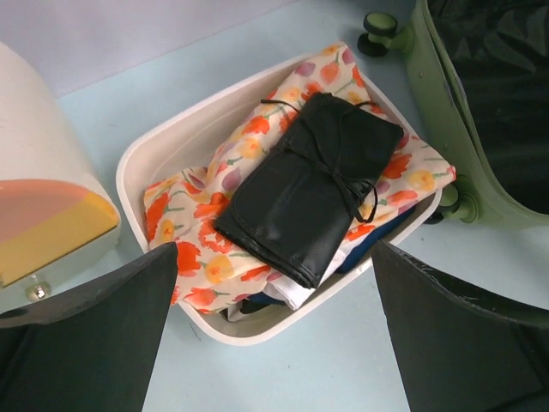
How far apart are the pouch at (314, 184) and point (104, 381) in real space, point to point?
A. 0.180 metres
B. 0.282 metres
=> B
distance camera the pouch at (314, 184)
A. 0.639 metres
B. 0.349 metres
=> B
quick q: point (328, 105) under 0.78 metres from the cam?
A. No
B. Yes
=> B
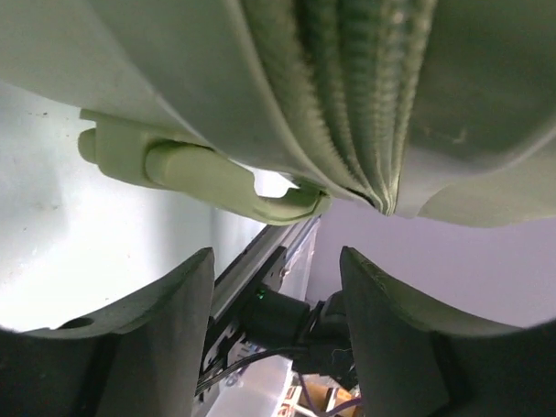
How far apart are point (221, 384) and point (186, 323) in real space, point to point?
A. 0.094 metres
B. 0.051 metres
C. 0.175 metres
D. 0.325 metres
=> D
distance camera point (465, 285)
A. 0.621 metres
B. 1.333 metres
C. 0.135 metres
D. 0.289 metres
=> A
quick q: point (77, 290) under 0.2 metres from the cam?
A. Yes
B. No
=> A
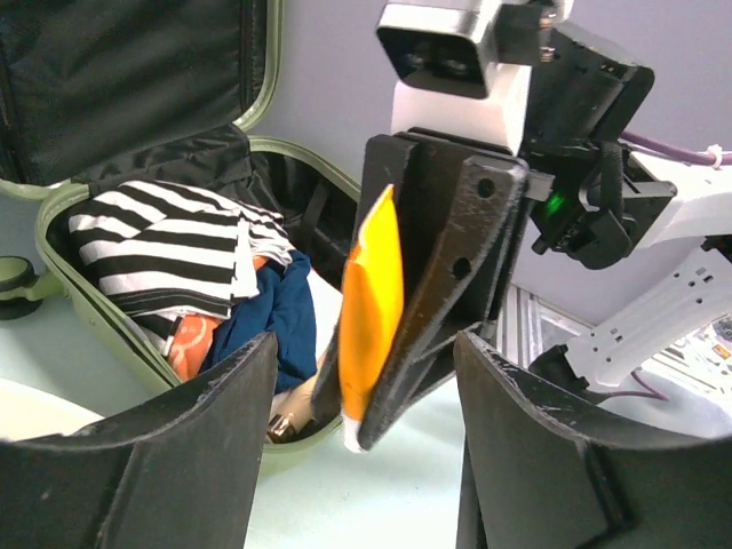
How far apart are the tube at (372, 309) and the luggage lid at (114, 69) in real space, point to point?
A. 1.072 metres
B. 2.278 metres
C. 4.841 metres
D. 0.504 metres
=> D
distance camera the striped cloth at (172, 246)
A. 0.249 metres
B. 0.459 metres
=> B
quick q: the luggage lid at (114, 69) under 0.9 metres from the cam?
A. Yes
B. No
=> A
